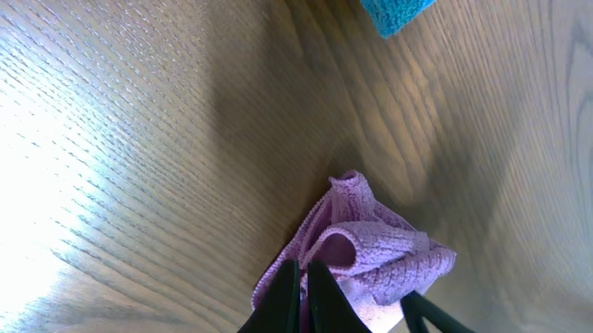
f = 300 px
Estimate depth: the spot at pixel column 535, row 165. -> ~35.5 cm.
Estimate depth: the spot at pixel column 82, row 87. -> ~14.0 cm.
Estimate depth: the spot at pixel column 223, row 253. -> ~20.2 cm.
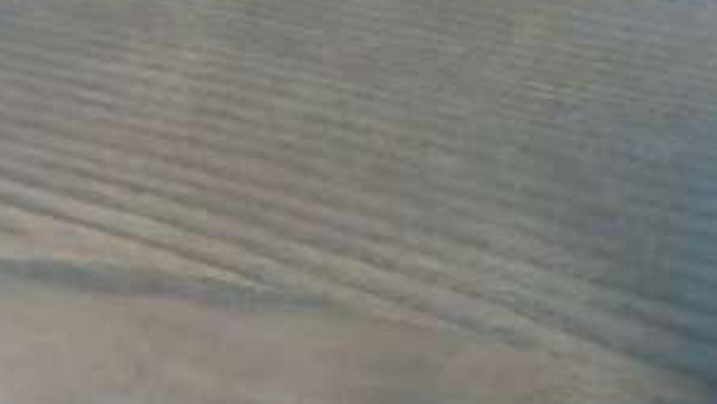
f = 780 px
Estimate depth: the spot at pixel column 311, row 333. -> ~20.3 cm.
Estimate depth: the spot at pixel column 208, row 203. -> ~23.2 cm.
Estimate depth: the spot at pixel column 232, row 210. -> ~22.9 cm.
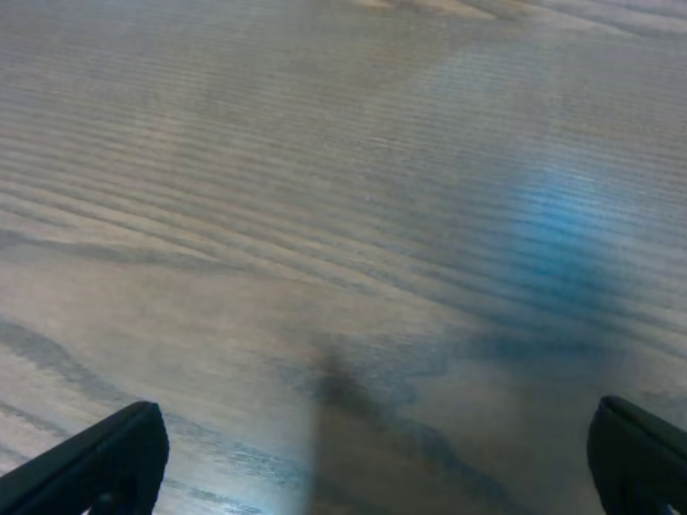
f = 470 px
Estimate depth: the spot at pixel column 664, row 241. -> ~18.8 cm.
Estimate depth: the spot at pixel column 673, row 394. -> ~16.1 cm.
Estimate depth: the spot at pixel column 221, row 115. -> ~24.7 cm.
